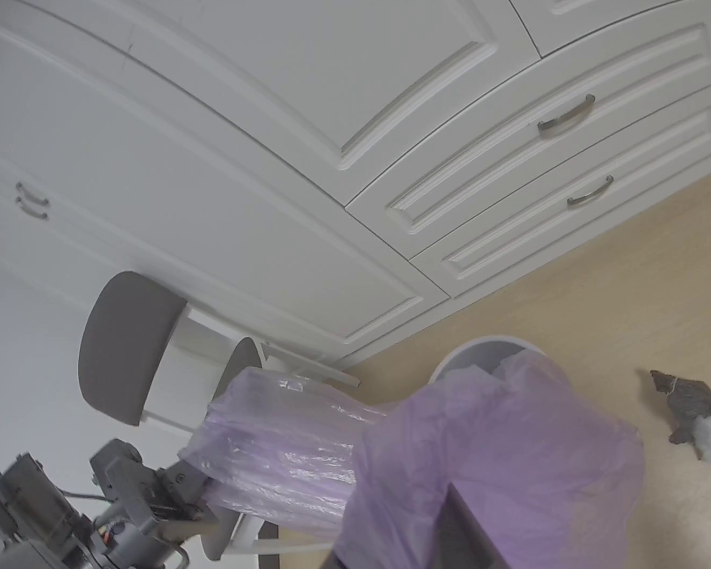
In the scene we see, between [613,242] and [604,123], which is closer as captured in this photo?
[604,123]

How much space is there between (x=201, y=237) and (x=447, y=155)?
0.486m

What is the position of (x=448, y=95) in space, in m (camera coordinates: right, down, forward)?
(0.122, -0.279, 0.353)

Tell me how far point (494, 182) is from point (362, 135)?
23.9 cm

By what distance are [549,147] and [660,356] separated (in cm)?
43.7

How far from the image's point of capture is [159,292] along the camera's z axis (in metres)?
0.592

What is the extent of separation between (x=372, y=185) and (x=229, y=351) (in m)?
0.712

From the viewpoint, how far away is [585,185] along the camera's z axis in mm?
421

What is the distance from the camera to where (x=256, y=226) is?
20.95 inches

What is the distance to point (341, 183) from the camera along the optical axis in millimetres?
468

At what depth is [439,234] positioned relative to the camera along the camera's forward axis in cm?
54.1

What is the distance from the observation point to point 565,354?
463 millimetres

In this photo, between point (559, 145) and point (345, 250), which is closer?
point (559, 145)

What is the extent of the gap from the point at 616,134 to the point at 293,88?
537 mm

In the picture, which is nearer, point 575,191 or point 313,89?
point 313,89

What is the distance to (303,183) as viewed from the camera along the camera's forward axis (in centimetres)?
47.0

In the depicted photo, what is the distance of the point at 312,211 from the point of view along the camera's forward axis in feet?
1.673

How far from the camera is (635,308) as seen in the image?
386mm

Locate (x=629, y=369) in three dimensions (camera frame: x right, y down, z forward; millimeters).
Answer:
(509, 145, 346)

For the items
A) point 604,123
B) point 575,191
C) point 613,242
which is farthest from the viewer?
point 613,242

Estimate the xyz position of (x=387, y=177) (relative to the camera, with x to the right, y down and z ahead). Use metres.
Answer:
(0.050, -0.179, 0.456)

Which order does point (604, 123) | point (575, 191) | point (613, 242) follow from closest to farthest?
point (604, 123) < point (575, 191) < point (613, 242)

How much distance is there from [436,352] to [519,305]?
10.27 inches
